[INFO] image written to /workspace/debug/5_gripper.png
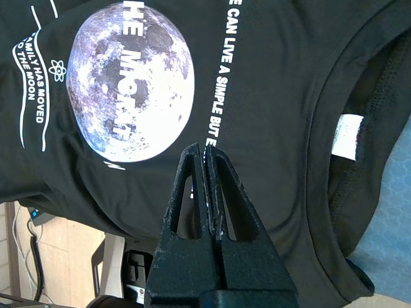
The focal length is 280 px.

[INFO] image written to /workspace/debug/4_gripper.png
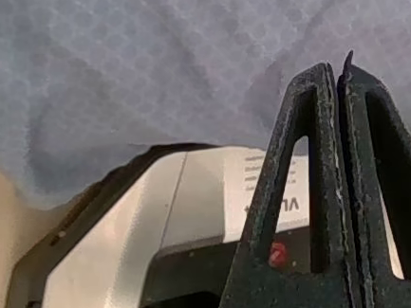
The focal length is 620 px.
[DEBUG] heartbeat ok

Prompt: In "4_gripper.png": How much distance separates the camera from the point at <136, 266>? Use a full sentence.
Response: From the look of it, the point at <136, 266> is 61.4 cm from the camera.

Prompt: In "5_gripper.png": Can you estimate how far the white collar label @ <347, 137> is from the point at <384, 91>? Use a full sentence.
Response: In the real scene, the point at <384, 91> and the white collar label @ <347, 137> are separated by 3.3 cm, point to point.

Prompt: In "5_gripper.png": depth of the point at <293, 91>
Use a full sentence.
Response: Measured from the camera, the point at <293, 91> is 19.6 cm away.

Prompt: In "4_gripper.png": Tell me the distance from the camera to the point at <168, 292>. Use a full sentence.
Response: The range from the camera to the point at <168, 292> is 63.7 cm.

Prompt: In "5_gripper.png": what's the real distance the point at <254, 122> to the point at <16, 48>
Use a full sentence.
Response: The straight-line distance between the point at <254, 122> and the point at <16, 48> is 25.9 cm.

